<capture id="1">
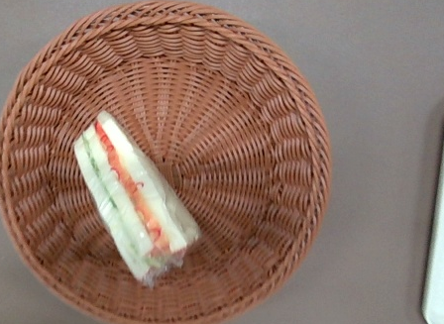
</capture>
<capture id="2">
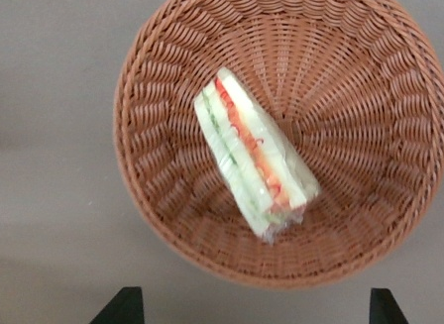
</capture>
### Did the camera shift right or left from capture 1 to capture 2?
Left.

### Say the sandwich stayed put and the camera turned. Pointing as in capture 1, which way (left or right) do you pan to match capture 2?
Left.

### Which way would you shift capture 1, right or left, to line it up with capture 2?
Right.

